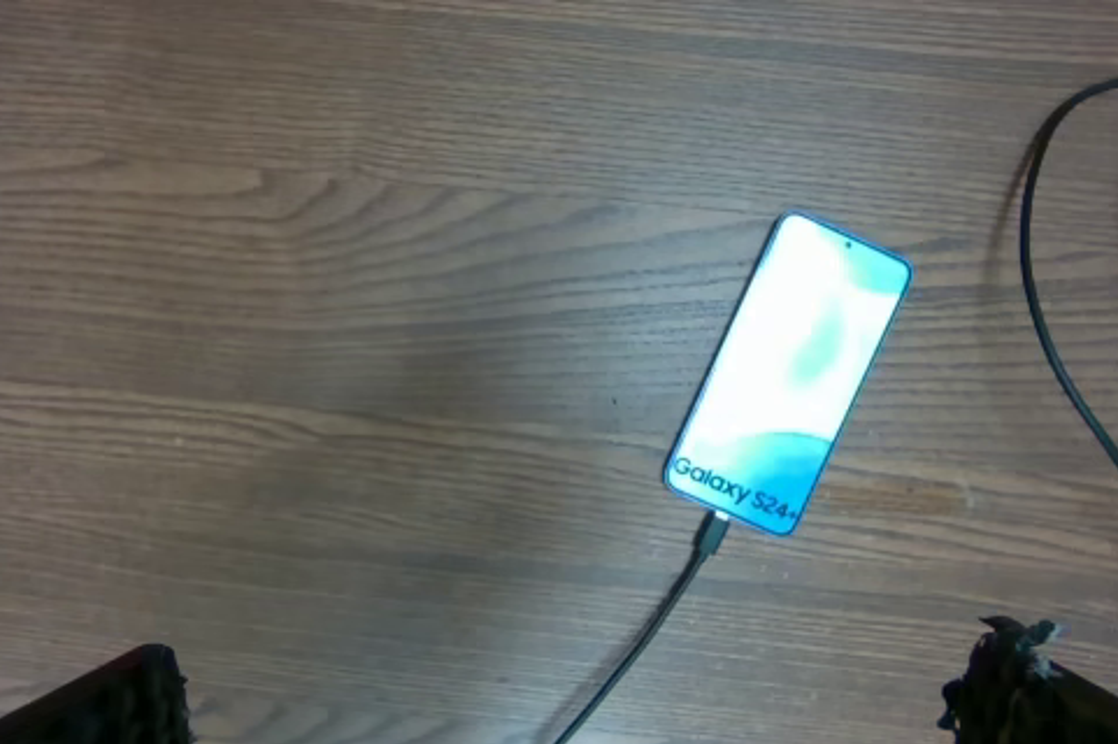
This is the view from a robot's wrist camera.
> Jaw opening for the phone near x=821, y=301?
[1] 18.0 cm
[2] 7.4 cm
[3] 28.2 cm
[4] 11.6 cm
[2] 7.4 cm
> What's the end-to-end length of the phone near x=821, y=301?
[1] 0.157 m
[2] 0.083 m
[1] 0.157 m
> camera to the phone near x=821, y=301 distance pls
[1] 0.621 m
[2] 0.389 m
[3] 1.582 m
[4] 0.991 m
[2] 0.389 m
